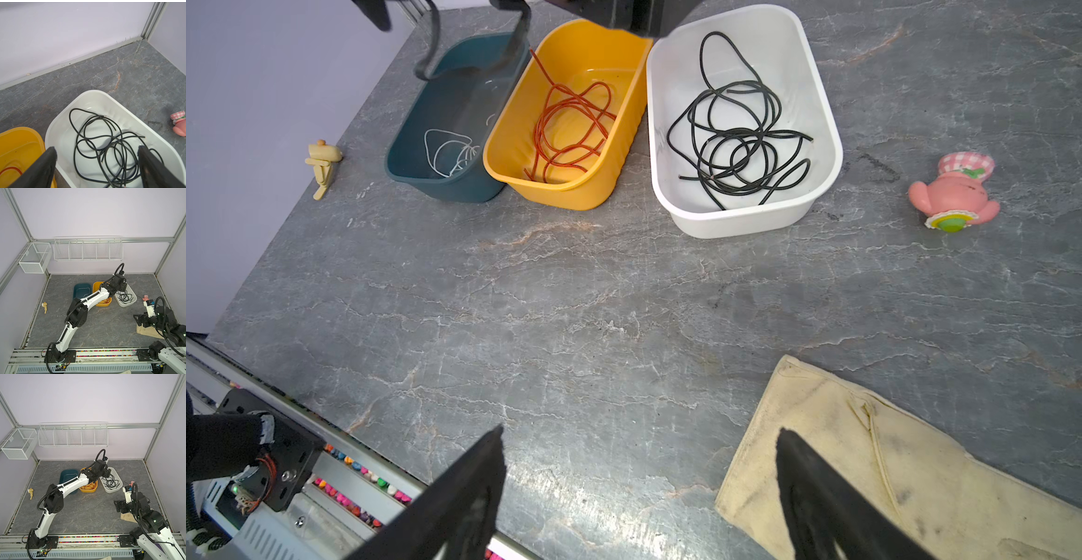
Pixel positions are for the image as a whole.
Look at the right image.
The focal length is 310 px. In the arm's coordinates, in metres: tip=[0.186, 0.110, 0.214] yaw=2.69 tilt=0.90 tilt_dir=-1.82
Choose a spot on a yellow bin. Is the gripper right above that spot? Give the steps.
Yellow bin: pixel (573, 191)
Spot straight below the gripper: (694, 425)
Offset right in the image ~ -0.105 m
Offset up in the image ~ 0.214 m
Image right, in the arm's axes = (cos(yaw), sin(yaw)) = (cos(2.69), sin(2.69)) = (-0.900, 0.436)
Image up, in the arm's axes = (-sin(yaw), cos(yaw)) = (-0.436, -0.900)
Move = offset right * image right + offset up * image up = -0.105 * (-0.900, 0.436) + 0.214 * (-0.436, -0.900) = (0.001, -0.238) m
Target = tip + move = (0.186, 0.110) + (0.001, -0.238) = (0.187, -0.128) m
Distance to move = sqrt(0.001**2 + (-0.238)**2) = 0.238 m
Lined up (within 0.02 m)? 0.238 >= 0.02, so no
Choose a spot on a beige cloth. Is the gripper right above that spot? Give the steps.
Beige cloth: pixel (912, 461)
Spot straight below the gripper: (694, 425)
Offset right in the image ~ 0.154 m
Offset up in the image ~ -0.022 m
Image right, in the arm's axes = (cos(yaw), sin(yaw)) = (cos(2.69), sin(2.69)) = (-0.900, 0.436)
Image up, in the arm's axes = (-sin(yaw), cos(yaw)) = (-0.436, -0.900)
Move = offset right * image right + offset up * image up = 0.154 * (-0.900, 0.436) + (-0.022) * (-0.436, -0.900) = (-0.129, 0.087) m
Target = tip + move = (0.186, 0.110) + (-0.129, 0.087) = (0.057, 0.197) m
Distance to move = sqrt((-0.129)**2 + 0.087**2) = 0.156 m
Lined up (within 0.02 m)? 0.156 >= 0.02, so no
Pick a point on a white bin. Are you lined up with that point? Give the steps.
White bin: pixel (733, 220)
Spot straight below the gripper: (694, 425)
Offset right in the image ~ 0.052 m
Offset up in the image ~ 0.156 m
Image right, in the arm's axes = (cos(yaw), sin(yaw)) = (cos(2.69), sin(2.69)) = (-0.900, 0.436)
Image up, in the arm's axes = (-sin(yaw), cos(yaw)) = (-0.436, -0.900)
Move = offset right * image right + offset up * image up = 0.052 * (-0.900, 0.436) + 0.156 * (-0.436, -0.900) = (-0.115, -0.118) m
Target = tip + move = (0.186, 0.110) + (-0.115, -0.118) = (0.071, -0.008) m
Distance to move = sqrt((-0.115)**2 + (-0.118)**2) = 0.165 m
Lined up (within 0.02 m)? 0.165 >= 0.02, so no
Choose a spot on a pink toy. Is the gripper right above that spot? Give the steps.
Pink toy: pixel (951, 191)
Spot straight below the gripper: (694, 425)
Offset right in the image ~ 0.227 m
Offset up in the image ~ 0.164 m
Image right, in the arm's axes = (cos(yaw), sin(yaw)) = (cos(2.69), sin(2.69)) = (-0.900, 0.436)
Image up, in the arm's axes = (-sin(yaw), cos(yaw)) = (-0.436, -0.900)
Move = offset right * image right + offset up * image up = 0.227 * (-0.900, 0.436) + 0.164 * (-0.436, -0.900) = (-0.276, -0.049) m
Target = tip + move = (0.186, 0.110) + (-0.276, -0.049) = (-0.090, 0.061) m
Distance to move = sqrt((-0.276)**2 + (-0.049)**2) = 0.280 m
Lined up (within 0.02 m)? 0.280 >= 0.02, so no
